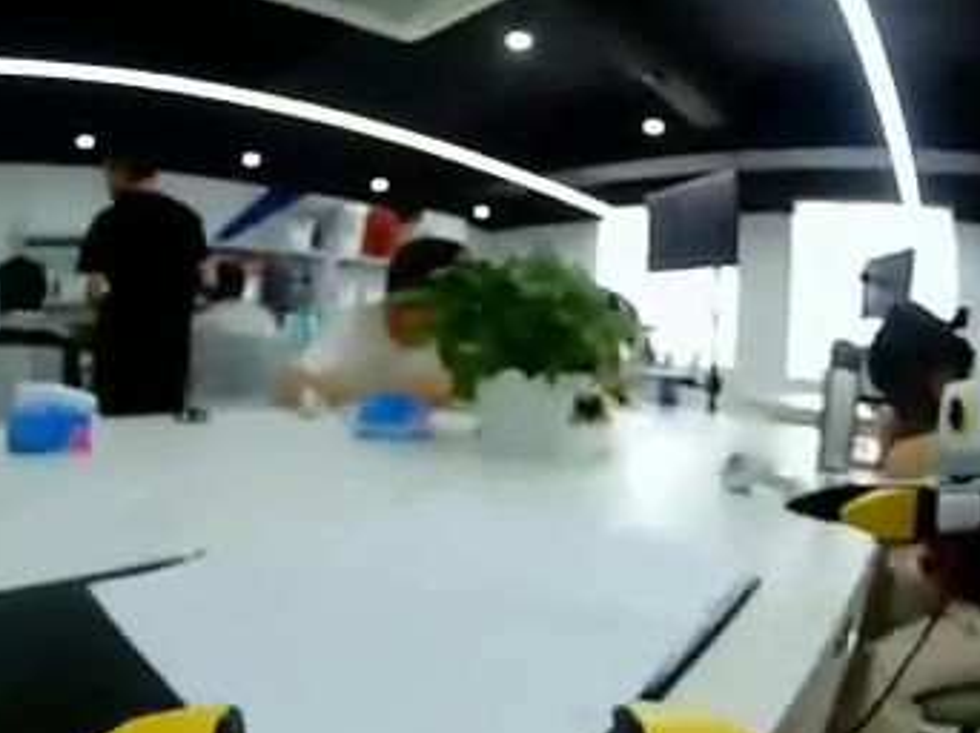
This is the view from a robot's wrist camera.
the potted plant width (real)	27.7 cm
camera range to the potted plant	82.0 cm
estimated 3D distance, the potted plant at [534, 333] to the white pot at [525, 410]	13.0 cm
